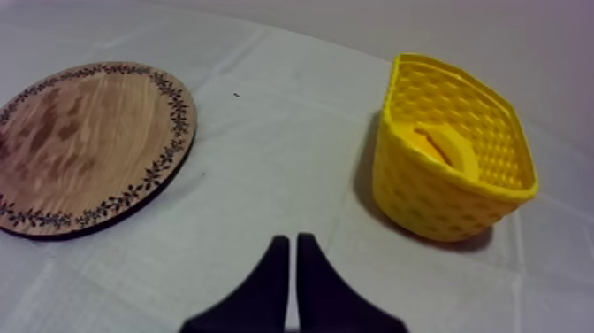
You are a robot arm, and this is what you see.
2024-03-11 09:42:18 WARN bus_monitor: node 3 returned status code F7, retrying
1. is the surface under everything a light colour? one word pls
Yes
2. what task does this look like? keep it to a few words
unclear, maybe tabletop pick and place
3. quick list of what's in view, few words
round wooden board, yellow basket with a yellow item inside, dark gripper tips
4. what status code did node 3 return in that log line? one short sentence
Node 3 returned status code F7.
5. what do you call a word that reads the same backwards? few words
a palindrome
6. Tell me how far into the scene the yellow basket at (433,195) sits, measured from the camera. Roughly is fine.
29 cm
